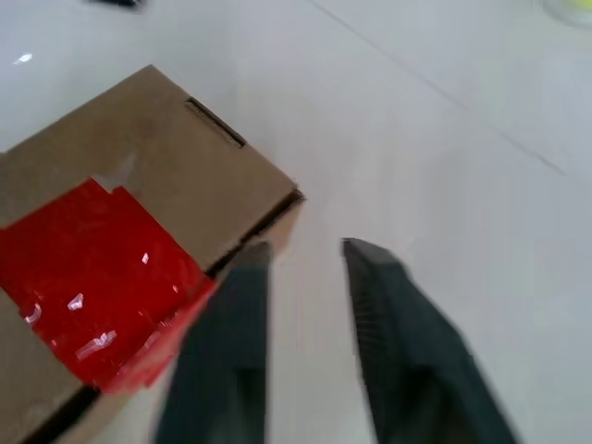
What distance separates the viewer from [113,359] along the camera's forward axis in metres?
0.10

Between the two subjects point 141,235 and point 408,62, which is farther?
point 408,62

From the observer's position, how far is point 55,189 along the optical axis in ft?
0.38

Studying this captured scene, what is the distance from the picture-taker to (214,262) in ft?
0.37

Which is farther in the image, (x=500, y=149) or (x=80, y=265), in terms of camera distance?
(x=500, y=149)

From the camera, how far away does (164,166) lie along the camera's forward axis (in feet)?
0.41

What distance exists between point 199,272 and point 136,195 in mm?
34

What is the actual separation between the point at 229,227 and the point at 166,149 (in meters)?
0.04

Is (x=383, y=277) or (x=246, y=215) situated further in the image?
(x=246, y=215)

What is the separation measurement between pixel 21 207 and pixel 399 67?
246 millimetres

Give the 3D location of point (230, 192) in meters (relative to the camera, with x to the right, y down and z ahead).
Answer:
(-0.020, -0.009, 0.124)

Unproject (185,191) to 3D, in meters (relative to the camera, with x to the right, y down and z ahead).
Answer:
(-0.035, -0.010, 0.122)

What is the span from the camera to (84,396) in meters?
0.10

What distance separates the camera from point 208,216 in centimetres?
11.9

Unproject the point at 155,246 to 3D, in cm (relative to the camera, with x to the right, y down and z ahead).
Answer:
(-4.1, 0.8, 11.1)

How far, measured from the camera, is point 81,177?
119 millimetres

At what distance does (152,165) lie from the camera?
124mm

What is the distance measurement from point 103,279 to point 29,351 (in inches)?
1.00

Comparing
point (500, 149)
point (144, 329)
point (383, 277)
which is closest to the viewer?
point (383, 277)

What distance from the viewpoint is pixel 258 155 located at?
0.13m

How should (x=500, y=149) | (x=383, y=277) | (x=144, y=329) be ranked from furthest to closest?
(x=500, y=149) → (x=144, y=329) → (x=383, y=277)

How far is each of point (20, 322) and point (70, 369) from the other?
2.0 centimetres
